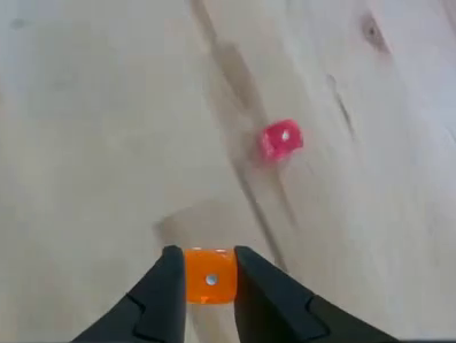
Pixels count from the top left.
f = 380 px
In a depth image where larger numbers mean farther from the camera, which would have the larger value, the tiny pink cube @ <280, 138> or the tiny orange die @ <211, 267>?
the tiny pink cube
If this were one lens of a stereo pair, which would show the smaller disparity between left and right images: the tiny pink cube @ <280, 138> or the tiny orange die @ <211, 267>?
the tiny pink cube
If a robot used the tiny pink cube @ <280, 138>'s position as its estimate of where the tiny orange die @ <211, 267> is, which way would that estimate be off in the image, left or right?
right
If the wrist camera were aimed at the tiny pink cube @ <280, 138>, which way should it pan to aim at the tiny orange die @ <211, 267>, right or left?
left
